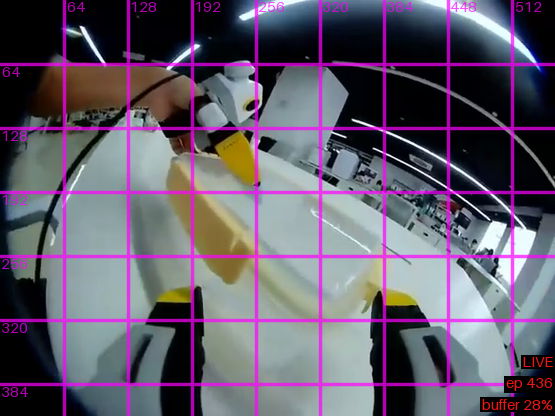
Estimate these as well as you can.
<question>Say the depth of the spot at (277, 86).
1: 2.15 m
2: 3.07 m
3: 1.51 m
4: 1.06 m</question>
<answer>2</answer>
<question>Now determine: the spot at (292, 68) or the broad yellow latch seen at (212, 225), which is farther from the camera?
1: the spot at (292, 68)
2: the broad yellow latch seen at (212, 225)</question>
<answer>1</answer>
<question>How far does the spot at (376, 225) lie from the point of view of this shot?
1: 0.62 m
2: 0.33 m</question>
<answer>1</answer>
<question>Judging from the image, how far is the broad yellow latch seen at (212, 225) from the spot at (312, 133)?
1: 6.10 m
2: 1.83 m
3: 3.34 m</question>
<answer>3</answer>
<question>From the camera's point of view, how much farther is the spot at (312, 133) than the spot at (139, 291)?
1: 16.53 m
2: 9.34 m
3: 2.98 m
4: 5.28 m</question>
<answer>3</answer>
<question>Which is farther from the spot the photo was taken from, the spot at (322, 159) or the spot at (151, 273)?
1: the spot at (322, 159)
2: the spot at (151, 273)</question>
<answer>1</answer>
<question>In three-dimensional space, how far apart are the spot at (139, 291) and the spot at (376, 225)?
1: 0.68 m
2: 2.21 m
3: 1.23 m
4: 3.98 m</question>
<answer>1</answer>
